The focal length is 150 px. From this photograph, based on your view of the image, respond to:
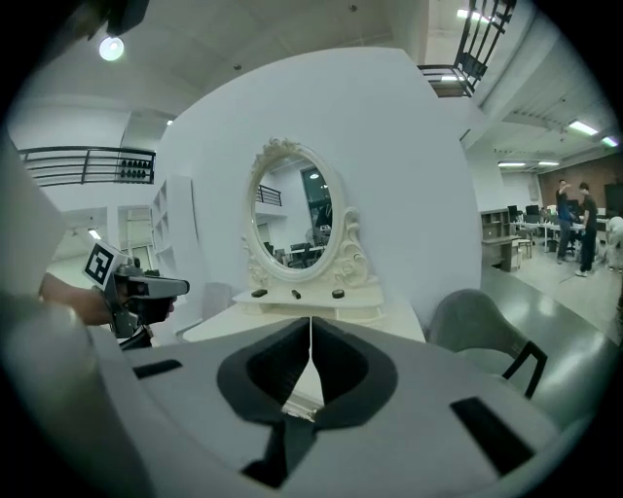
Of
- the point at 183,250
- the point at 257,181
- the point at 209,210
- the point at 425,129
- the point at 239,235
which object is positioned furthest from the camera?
the point at 183,250

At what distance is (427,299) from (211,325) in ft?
3.377

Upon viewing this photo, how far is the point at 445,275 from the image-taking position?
46.4 cm

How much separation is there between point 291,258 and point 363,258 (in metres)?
0.355

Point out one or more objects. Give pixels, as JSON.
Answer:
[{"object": "grey rounded chair", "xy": [476, 327]}]

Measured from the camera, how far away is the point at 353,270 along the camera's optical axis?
0.576 meters

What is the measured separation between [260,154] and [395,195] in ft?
2.147

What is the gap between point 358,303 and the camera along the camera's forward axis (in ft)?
1.539

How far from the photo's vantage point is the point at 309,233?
0.680 metres

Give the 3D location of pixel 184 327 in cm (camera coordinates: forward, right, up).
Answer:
(92.2, -107.4, -68.3)

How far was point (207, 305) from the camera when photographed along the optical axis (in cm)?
102.5

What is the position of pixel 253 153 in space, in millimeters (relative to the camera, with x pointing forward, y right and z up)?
(692, -313, 515)

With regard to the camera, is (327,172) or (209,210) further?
(209,210)

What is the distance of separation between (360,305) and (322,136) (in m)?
0.697

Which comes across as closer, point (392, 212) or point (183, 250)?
point (392, 212)

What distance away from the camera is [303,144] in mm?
585

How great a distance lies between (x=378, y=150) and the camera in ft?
1.605

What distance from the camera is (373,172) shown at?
0.512 metres
